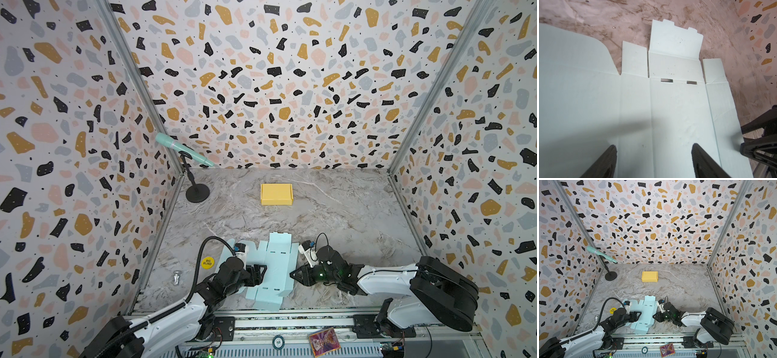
The camera sees the paper box at pixel x=667, y=107 at a depth of 14.4 cm.
The Euclidean distance from the paper box at pixel x=667, y=107 to pixel x=667, y=85 measures 3.2 cm.
As the crow flies, pixel x=750, y=152 to pixel x=753, y=167 is 15.9 cm.
Pixel x=619, y=104 has a depth from the camera of 11.3 cm.
